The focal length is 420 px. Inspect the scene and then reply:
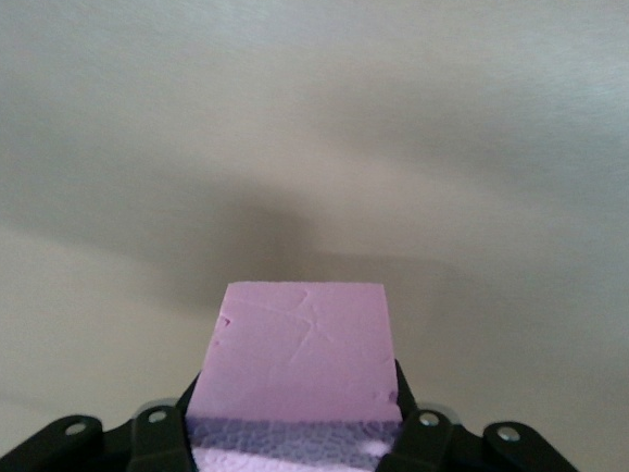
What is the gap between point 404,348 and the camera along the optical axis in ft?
0.806

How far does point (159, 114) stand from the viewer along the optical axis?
201 mm

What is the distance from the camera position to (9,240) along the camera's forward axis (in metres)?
0.242

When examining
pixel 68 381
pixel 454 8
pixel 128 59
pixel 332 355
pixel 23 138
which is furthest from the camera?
pixel 68 381

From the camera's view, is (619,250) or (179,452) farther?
(619,250)

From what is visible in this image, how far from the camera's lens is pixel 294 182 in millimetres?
209

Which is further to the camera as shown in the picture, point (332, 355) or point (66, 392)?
point (66, 392)

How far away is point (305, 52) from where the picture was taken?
182mm

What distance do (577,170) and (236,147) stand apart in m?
0.162

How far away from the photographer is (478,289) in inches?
8.80

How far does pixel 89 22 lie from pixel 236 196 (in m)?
0.099

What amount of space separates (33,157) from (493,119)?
0.227m

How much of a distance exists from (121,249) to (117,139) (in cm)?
6.2

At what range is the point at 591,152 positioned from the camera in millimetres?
187

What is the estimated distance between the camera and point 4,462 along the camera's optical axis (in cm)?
9.6

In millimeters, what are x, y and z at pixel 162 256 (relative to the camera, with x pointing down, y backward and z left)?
(11, -236, 84)

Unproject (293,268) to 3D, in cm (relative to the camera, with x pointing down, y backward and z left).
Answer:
(1.7, -23.0, 1.1)

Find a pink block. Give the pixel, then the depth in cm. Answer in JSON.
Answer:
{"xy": [303, 351], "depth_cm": 13.2}
